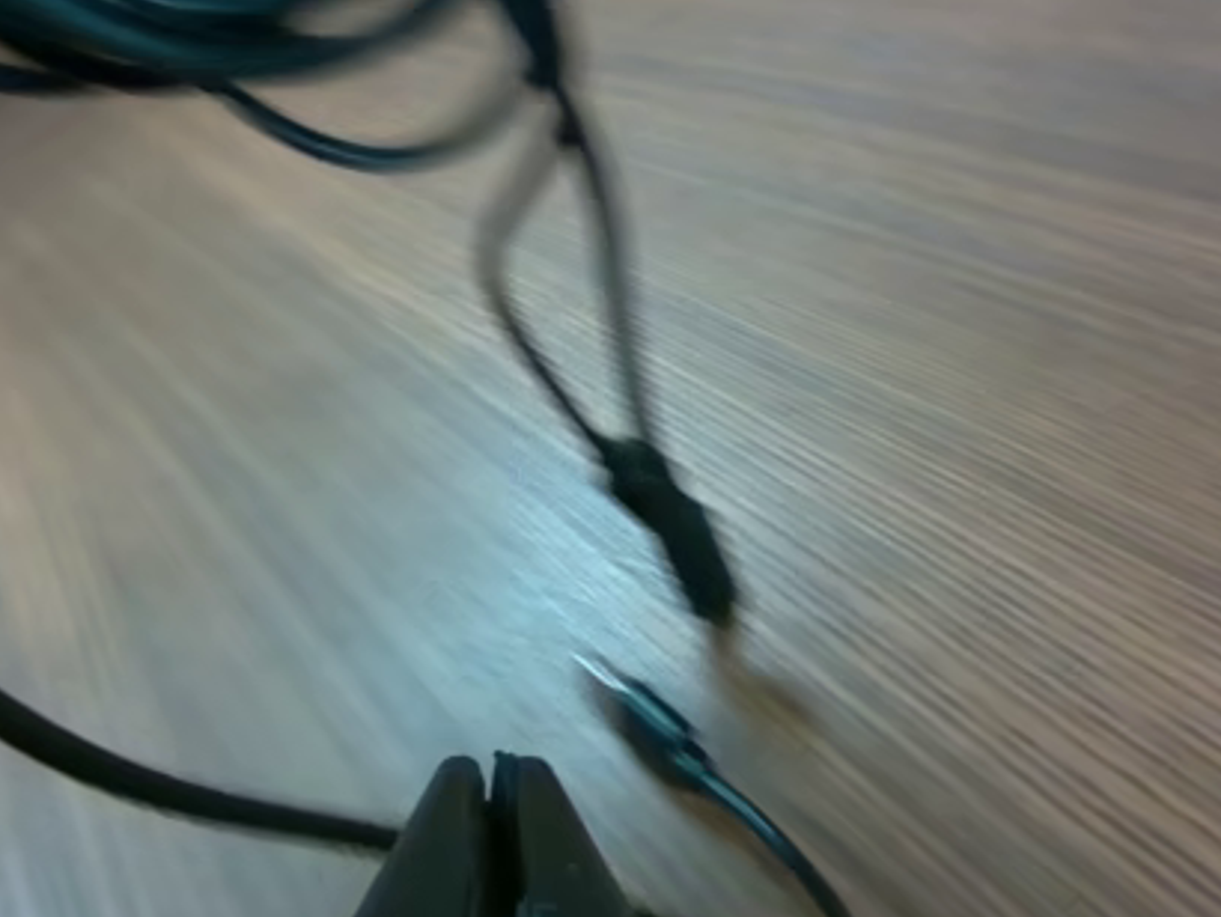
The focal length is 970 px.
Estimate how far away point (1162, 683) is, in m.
0.167
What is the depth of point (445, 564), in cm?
24.5
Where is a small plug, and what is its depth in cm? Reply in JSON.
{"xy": [659, 733], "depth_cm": 19.3}
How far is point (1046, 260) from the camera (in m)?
0.242
